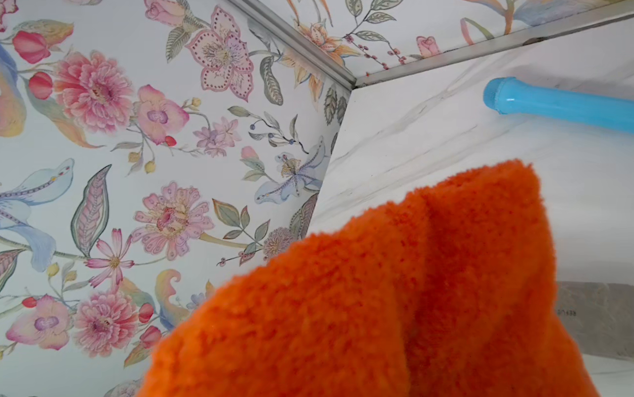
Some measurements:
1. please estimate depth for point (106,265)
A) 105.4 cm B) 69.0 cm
B
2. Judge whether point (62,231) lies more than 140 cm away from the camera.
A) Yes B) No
B
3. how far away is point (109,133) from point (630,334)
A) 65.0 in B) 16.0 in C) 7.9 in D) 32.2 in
D
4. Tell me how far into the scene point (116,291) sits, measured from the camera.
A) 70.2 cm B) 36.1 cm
A
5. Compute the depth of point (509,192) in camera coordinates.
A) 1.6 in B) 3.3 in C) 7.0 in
B
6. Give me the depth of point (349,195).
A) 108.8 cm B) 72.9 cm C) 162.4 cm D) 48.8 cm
B
